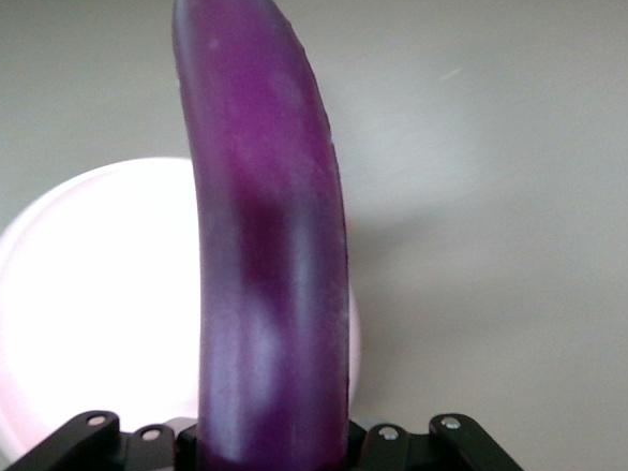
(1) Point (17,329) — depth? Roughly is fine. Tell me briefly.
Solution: About 232 mm.
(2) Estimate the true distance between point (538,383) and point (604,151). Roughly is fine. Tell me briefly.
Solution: ~140 mm
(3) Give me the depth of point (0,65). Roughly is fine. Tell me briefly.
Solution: It's 238 mm away.
